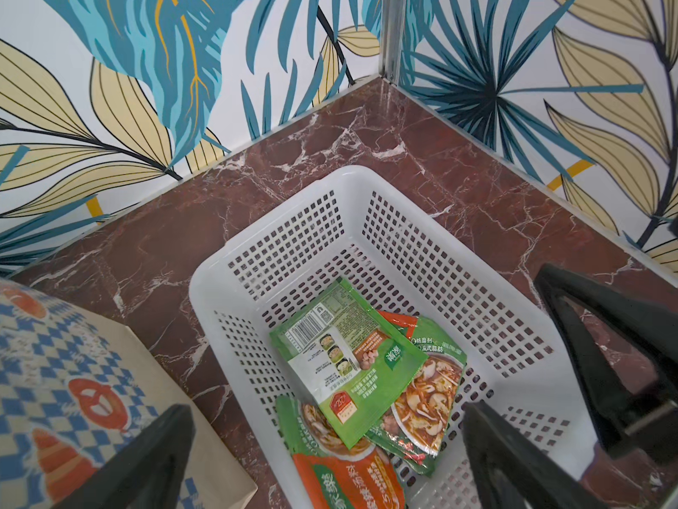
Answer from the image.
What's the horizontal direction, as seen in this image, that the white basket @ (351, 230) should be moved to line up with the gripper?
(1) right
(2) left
(2)
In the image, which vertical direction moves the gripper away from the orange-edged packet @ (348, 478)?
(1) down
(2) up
(2)
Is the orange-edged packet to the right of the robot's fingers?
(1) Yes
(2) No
(1)
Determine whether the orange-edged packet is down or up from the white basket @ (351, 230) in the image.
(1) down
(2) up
(1)
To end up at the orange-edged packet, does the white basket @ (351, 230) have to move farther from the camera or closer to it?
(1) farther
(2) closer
(2)
